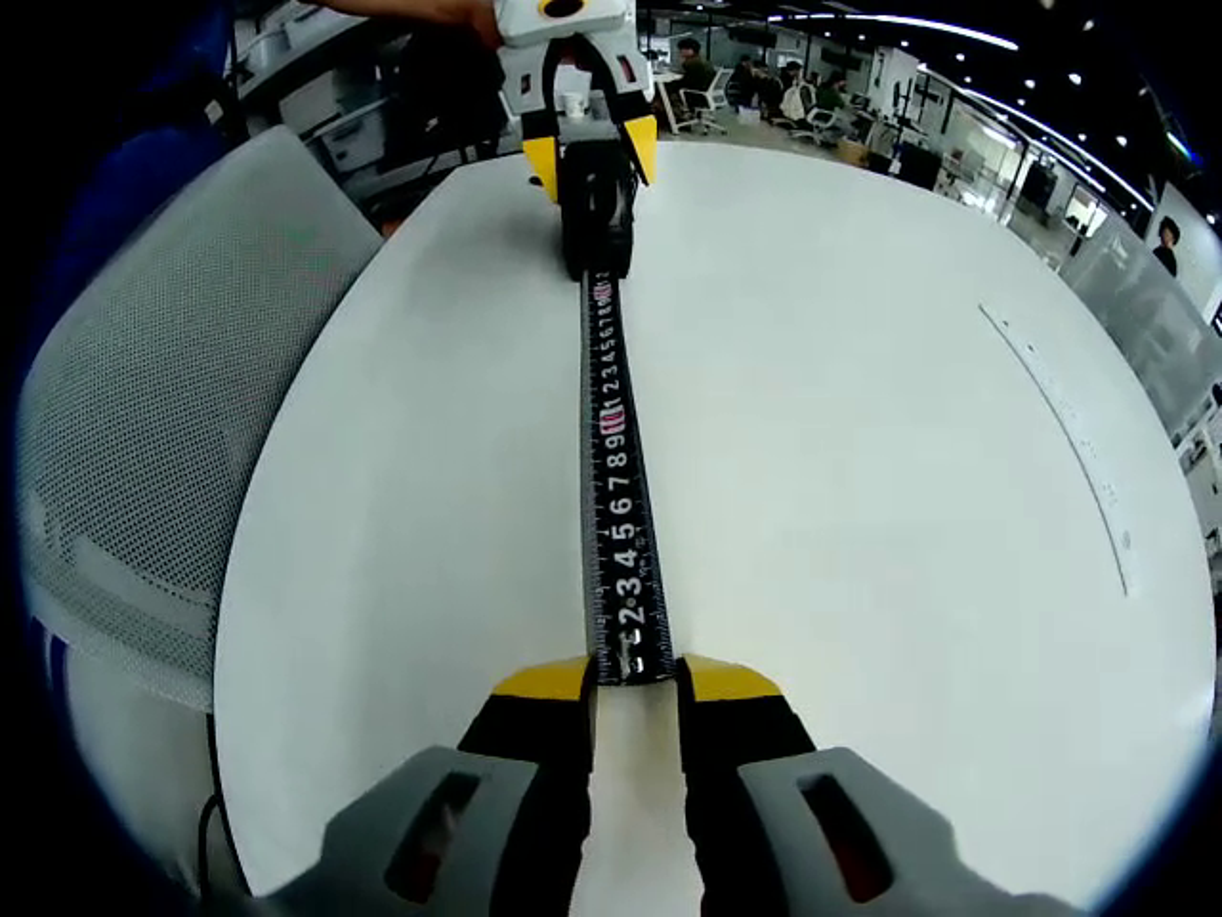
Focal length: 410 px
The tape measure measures 0.9 inches across.
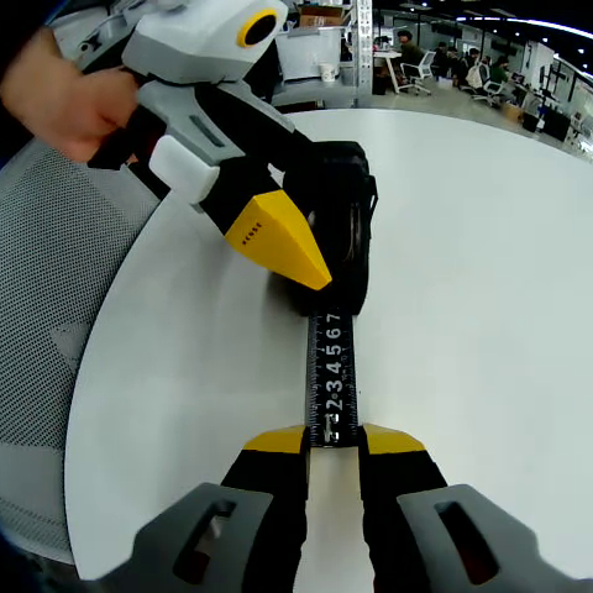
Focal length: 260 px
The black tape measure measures 0.9 inches across.
